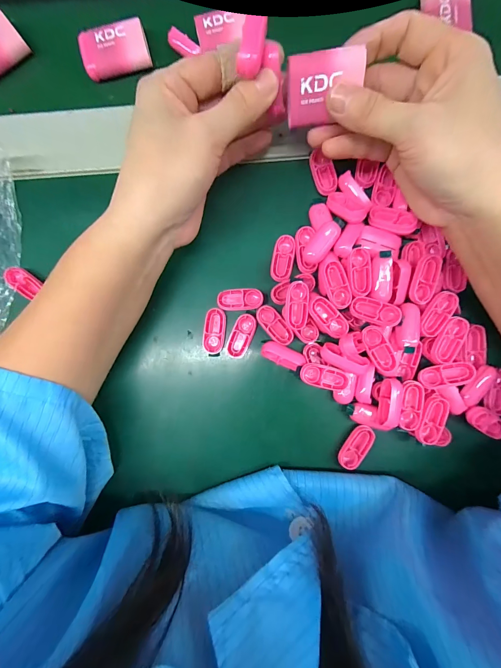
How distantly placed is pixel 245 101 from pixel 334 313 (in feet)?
0.452

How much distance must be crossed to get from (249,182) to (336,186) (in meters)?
0.070

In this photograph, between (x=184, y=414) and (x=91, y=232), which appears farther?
(x=184, y=414)

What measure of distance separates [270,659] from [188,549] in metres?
0.069

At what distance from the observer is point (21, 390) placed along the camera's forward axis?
169mm

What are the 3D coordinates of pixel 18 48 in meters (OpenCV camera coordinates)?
(-0.181, -0.223, 0.237)

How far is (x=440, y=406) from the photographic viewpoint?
0.214 metres

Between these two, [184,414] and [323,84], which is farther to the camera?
[184,414]

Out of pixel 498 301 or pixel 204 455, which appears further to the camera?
pixel 204 455

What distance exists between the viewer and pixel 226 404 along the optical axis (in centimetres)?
24.2

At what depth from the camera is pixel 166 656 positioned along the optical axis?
0.141 m

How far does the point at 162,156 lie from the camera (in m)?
0.158

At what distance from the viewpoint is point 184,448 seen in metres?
0.235

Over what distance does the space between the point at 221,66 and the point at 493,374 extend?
26.2 cm

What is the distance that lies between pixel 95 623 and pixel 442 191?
0.274 metres

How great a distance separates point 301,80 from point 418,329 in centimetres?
17.0

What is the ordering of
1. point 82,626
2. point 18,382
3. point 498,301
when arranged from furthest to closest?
point 498,301 > point 18,382 > point 82,626

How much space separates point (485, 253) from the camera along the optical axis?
0.597 ft

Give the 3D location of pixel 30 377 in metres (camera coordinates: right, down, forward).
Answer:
(-0.124, 0.024, 0.172)

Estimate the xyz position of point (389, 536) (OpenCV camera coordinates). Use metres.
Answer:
(0.088, 0.128, 0.192)

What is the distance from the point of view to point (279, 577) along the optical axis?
163 millimetres

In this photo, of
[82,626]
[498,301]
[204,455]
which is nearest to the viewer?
[82,626]

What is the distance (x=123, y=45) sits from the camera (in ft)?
0.763
